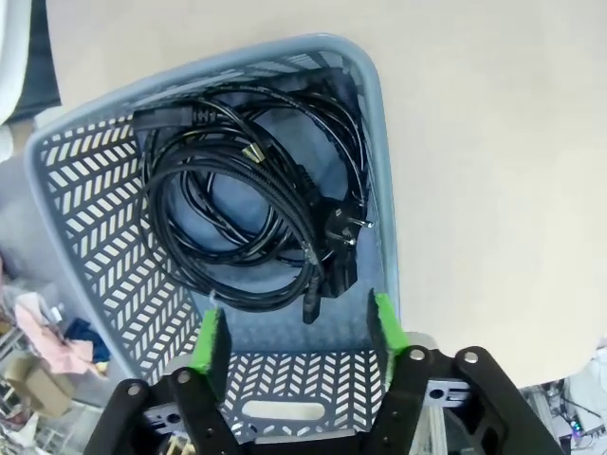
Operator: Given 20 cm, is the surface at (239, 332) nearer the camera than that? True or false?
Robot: false
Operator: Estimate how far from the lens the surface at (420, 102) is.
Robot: 24.1 cm
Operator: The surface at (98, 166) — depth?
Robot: 24.0 cm
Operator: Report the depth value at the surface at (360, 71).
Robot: 12.6 cm
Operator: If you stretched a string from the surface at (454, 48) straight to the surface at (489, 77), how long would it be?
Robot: 3.6 cm
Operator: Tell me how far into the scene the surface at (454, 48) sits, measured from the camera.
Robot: 21.7 cm
